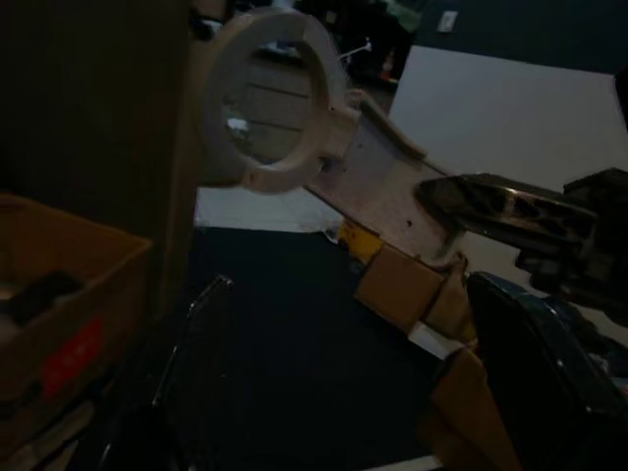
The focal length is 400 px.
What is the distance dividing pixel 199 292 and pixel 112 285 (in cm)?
55.5

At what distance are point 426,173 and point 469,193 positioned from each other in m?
0.02

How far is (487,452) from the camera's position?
0.89 meters

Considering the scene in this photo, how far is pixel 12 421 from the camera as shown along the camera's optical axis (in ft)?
1.52

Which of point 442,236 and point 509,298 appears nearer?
point 509,298

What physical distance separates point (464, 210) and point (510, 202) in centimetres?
1.8

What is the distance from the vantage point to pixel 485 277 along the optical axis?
100 mm

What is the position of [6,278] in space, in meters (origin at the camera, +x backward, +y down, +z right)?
(-0.747, 0.088, -0.593)

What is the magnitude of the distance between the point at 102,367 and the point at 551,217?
662 millimetres

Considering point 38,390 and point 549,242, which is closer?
point 549,242

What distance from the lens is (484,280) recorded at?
0.10 metres

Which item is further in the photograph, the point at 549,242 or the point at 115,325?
the point at 115,325

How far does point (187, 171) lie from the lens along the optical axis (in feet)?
2.80

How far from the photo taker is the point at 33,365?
46.3cm

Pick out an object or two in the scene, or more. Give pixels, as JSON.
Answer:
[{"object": "ring", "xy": [270, 98]}]

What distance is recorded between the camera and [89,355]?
566 mm

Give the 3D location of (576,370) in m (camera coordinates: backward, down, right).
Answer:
(-0.069, 0.024, 0.044)

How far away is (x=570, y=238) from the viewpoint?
0.16 metres
